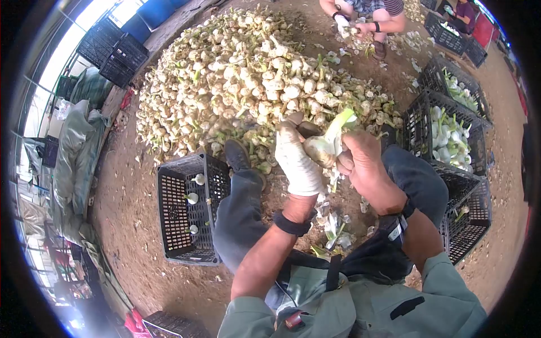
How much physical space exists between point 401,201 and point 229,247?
33.1 centimetres

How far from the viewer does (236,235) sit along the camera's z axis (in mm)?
326

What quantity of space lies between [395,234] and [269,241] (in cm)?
21.1

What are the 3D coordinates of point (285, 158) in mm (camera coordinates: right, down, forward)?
(20, -7, 257)

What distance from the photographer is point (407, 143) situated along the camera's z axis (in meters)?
0.631

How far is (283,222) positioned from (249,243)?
0.099m

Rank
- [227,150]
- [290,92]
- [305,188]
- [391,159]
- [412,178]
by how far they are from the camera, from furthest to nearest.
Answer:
[227,150] > [290,92] > [391,159] > [412,178] > [305,188]

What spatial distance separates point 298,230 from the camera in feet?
0.901

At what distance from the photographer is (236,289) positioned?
0.859 feet

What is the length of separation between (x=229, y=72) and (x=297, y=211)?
2.415 ft

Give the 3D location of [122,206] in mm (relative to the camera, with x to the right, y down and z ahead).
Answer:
(-1275, 371, 1016)

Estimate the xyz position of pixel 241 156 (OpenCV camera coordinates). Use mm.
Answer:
(-129, -29, 726)

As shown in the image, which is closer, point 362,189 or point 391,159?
point 362,189

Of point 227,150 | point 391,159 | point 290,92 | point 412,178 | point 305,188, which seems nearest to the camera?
point 305,188

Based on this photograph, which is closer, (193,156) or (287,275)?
(287,275)

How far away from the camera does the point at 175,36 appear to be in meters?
1.326

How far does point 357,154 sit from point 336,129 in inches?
1.99

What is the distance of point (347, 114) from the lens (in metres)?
0.240

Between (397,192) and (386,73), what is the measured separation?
94.1 cm

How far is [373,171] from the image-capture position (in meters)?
0.226

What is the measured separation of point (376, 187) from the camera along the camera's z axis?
231 millimetres

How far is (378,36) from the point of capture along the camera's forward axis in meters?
0.730

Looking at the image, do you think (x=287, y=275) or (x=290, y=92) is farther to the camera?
(x=290, y=92)
